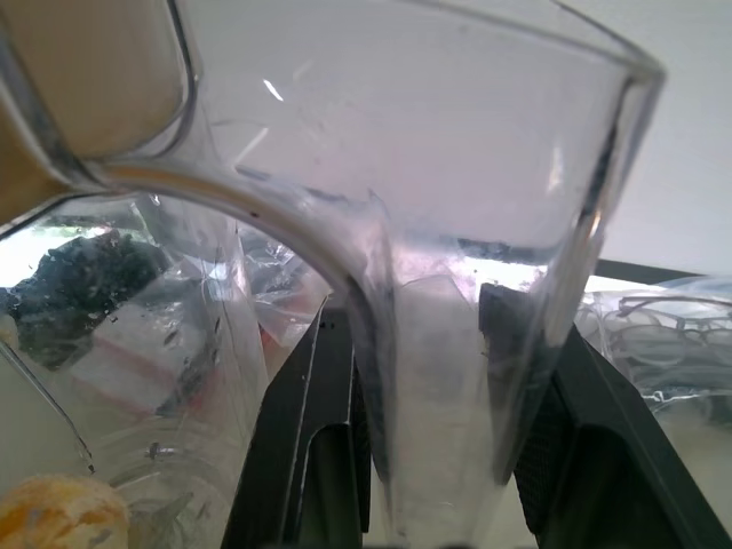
* **pixel <687, 352> vs pixel <339, 403> depth delta (mm):** 323
* **pixel <569, 491> observed depth (mm):** 64
* **3D distance between pixel <687, 352> and pixel <339, 403> (mm):** 434
